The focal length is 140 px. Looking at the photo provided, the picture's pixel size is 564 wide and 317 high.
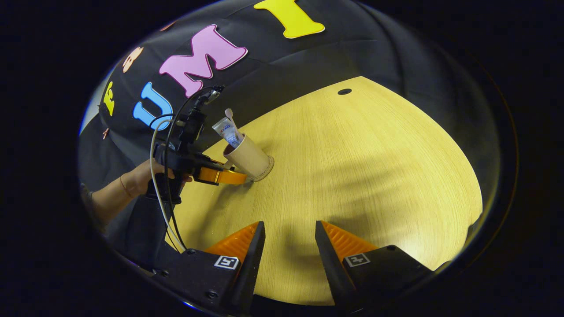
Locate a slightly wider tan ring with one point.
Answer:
[267, 169]

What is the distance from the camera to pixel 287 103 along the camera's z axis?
600 mm

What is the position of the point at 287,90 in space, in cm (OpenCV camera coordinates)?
(2.0, -36.2, 54.7)

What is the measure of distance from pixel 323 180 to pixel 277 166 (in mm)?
135

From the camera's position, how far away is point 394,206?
6.01 inches

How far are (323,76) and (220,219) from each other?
705 mm

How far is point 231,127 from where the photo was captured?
0.300 meters

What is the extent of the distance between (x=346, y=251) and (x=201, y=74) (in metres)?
0.713

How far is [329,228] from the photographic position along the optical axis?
0.127m

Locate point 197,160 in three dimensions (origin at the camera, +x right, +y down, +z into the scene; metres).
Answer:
(-0.167, -0.004, 0.242)

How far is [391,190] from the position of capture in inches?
6.66

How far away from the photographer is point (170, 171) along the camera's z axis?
21.4 cm

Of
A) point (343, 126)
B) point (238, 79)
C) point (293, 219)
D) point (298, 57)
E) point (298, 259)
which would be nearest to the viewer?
point (298, 259)

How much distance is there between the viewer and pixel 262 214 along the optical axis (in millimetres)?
279

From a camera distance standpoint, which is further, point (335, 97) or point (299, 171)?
point (335, 97)

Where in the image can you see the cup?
(249, 156)

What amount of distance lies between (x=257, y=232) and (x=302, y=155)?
0.798ft

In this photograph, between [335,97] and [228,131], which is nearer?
[228,131]

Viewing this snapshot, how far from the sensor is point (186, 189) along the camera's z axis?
0.614 meters
